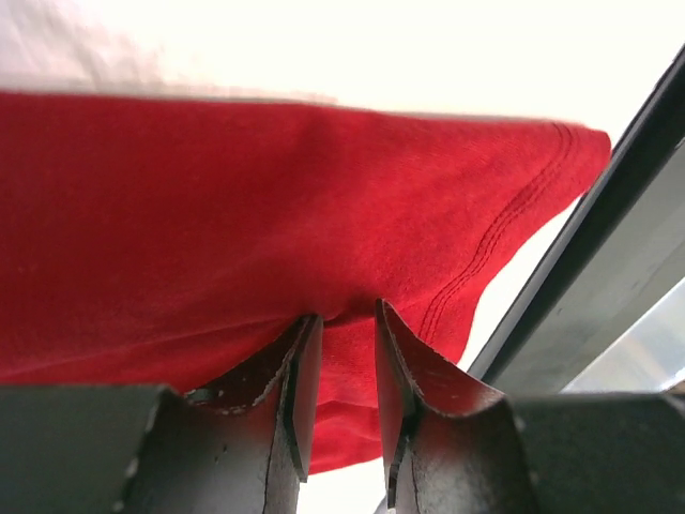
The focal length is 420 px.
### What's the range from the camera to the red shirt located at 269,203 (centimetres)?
~11.0 centimetres

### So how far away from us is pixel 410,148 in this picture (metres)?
~0.115 metres

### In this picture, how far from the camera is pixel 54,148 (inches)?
~3.4 inches

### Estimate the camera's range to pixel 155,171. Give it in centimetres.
~9.6 centimetres

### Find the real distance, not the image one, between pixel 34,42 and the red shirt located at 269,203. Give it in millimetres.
~56 millimetres

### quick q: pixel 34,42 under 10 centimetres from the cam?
yes

